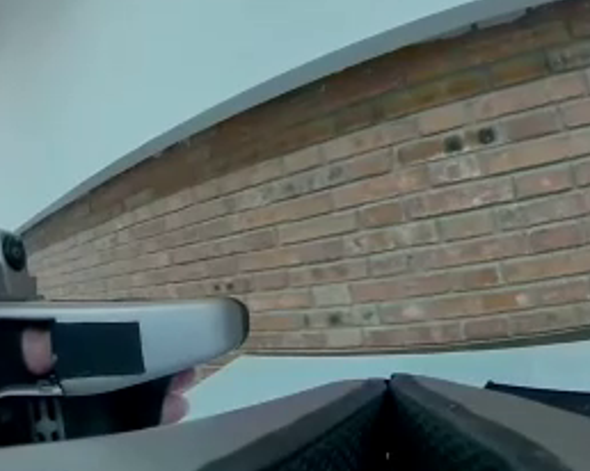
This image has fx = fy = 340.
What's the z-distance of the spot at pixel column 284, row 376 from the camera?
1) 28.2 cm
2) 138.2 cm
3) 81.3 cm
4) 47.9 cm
3
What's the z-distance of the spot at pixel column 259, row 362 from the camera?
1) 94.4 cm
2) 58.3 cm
1
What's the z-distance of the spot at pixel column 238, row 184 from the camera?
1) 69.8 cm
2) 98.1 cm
2
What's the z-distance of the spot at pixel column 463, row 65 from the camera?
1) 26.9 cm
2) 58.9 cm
2
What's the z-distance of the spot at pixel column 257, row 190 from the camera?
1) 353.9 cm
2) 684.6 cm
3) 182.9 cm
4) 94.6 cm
4
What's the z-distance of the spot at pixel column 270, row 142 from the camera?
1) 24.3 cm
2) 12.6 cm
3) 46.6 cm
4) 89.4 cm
4
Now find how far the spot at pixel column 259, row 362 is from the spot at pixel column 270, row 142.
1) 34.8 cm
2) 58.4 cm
2
